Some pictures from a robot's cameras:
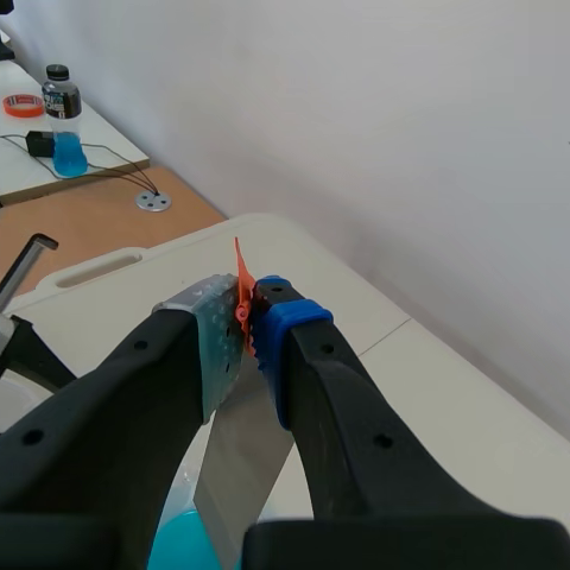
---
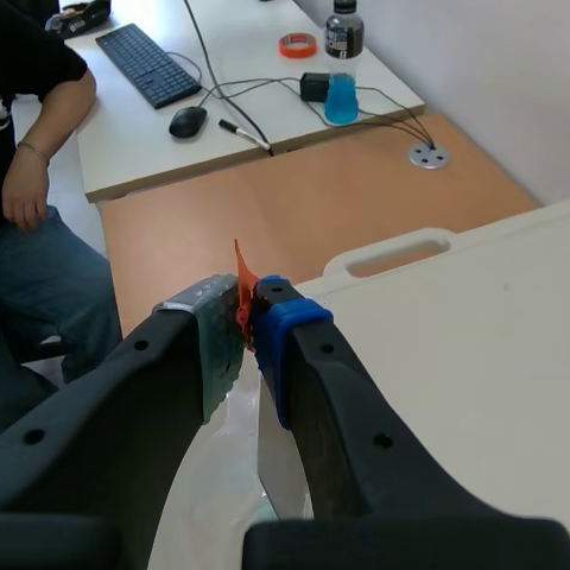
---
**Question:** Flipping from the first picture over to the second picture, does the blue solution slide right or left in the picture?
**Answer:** Right

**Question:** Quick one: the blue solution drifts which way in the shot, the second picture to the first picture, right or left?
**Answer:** Left

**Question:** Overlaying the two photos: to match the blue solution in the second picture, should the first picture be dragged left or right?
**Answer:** Right

